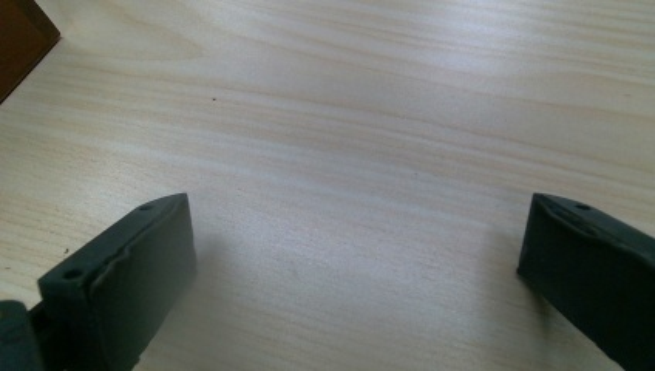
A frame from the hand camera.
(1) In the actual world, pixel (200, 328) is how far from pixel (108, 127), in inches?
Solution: Close to 3.2 in.
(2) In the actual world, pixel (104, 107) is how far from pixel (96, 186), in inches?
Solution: Close to 1.3 in.
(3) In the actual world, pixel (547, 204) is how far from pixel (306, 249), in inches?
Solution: Close to 2.5 in.
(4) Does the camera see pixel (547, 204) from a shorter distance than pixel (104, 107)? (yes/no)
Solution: Yes.
